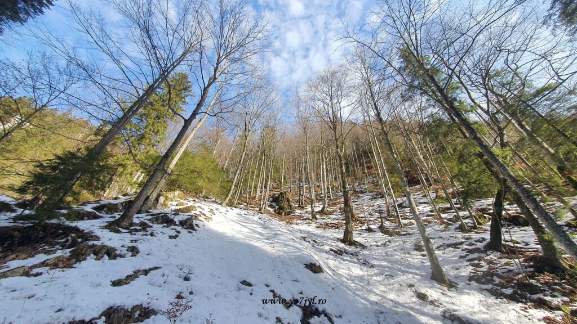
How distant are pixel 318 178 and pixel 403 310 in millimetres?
26334

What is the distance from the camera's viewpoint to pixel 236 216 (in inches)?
396

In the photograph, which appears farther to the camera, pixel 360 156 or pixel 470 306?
pixel 360 156

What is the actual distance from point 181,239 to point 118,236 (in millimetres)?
1482

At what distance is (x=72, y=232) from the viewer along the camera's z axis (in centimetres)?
423

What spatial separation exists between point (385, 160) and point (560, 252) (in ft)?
48.1

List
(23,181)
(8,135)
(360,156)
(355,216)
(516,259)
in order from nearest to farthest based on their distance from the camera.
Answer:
(23,181) < (516,259) < (8,135) < (355,216) < (360,156)

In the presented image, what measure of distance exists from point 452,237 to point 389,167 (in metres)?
10.1

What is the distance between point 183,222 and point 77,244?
2.82m

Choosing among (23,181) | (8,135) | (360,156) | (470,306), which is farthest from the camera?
(360,156)

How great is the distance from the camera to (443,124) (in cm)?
659

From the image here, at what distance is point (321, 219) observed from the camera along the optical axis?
633 inches

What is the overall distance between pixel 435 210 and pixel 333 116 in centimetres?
842

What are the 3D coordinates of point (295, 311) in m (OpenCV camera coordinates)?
(0.15, 3.21, 3.85)

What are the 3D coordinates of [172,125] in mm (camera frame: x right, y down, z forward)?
(-10344, -3281, 16031)

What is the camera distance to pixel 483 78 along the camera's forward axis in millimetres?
5082

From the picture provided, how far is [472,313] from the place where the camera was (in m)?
4.40

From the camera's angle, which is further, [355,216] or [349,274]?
[355,216]

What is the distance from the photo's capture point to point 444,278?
18.4ft

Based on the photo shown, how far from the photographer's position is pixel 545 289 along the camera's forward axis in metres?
4.59

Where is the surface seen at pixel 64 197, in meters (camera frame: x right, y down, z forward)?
(-5.33, 0.84, 4.29)

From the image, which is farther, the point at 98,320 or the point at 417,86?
the point at 417,86

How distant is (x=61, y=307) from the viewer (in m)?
2.43
